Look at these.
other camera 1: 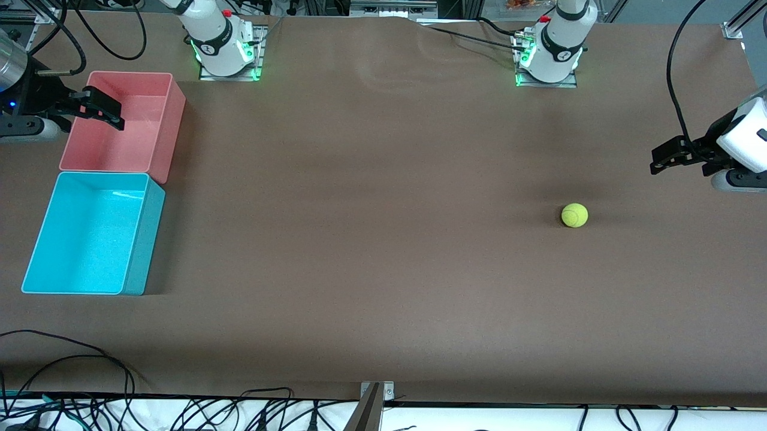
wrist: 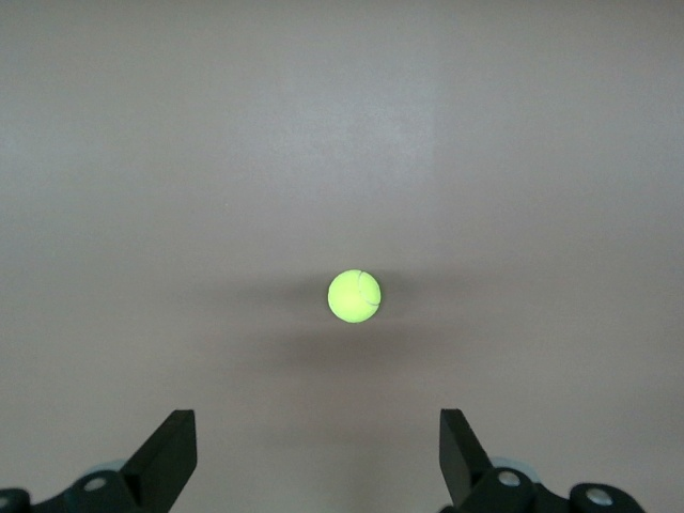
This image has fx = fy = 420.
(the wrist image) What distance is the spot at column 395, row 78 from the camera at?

Close to 0.50 meters.

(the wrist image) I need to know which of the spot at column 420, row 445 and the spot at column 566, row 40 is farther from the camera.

The spot at column 420, row 445 is more distant.

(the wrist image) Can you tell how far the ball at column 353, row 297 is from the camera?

Roughly 0.49 meters.

